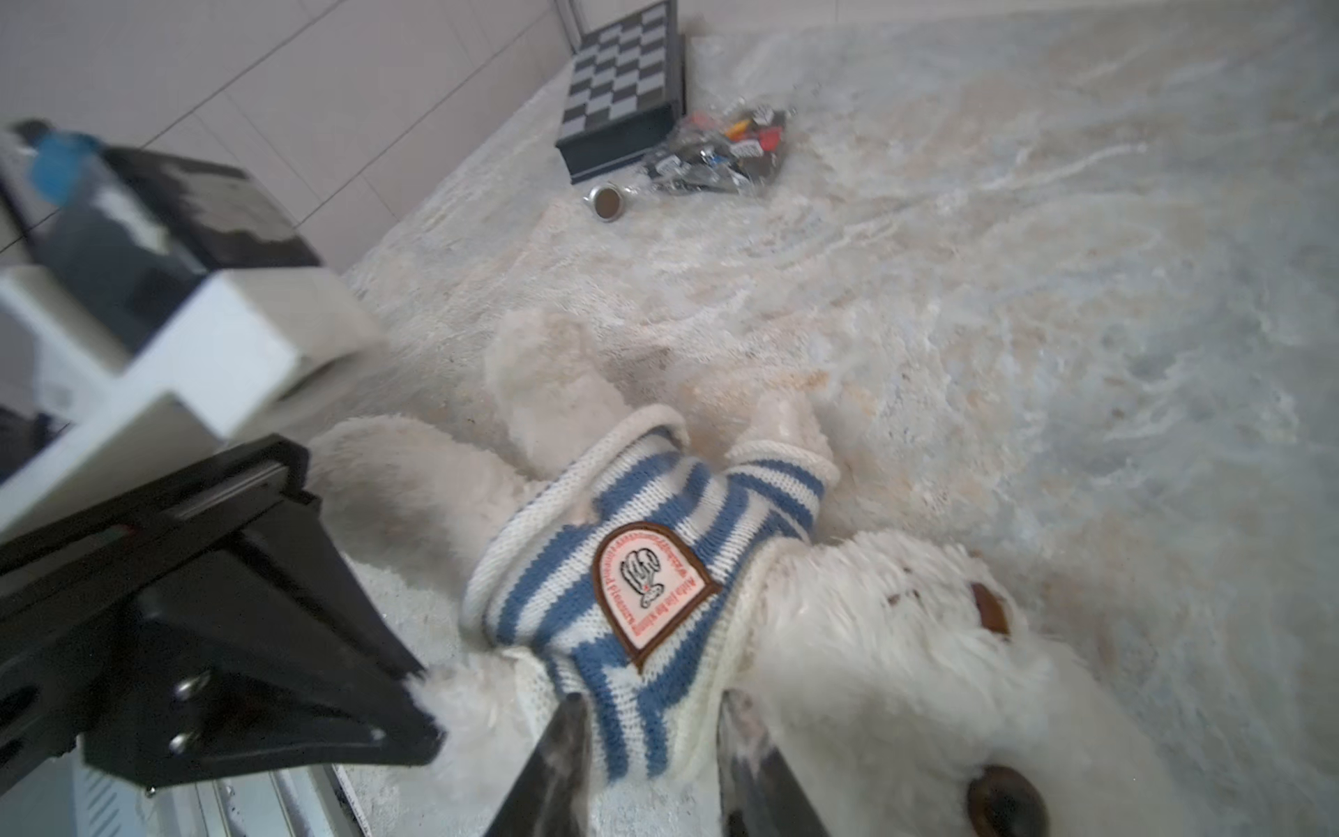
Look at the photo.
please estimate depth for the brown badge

approximately 14.4 centimeters

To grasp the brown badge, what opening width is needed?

approximately 3.3 centimeters

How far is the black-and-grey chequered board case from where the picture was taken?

approximately 46.6 centimeters

